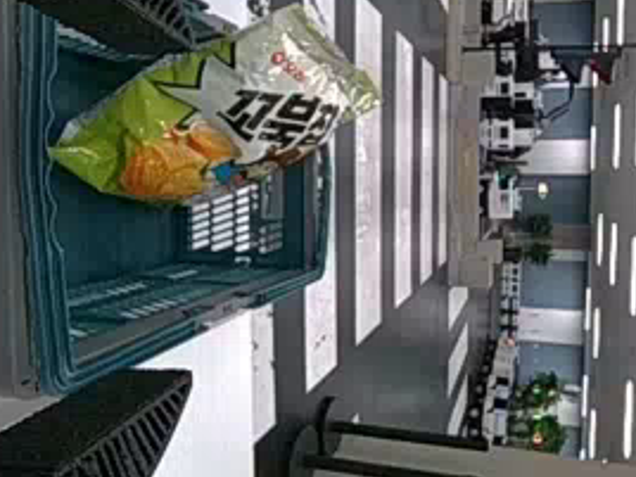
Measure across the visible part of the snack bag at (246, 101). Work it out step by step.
True size ≈ 21.1 cm
Edges: (85, 182), (340, 54)
Size in pixels = √((340 − 85)² + (182 − 54)²) = 285 px
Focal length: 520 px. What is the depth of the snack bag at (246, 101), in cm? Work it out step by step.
Depth = focal length × true size / size in pixels = 520 × 21.1 / 285 = 38.5 cm
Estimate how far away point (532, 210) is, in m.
13.690
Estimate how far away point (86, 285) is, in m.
0.409
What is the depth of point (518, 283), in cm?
1400.4
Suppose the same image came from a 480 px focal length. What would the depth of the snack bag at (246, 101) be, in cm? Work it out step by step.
Depth = focal length × true size / size in pixels = 480 × 21.1 / 285 = 35.5 cm
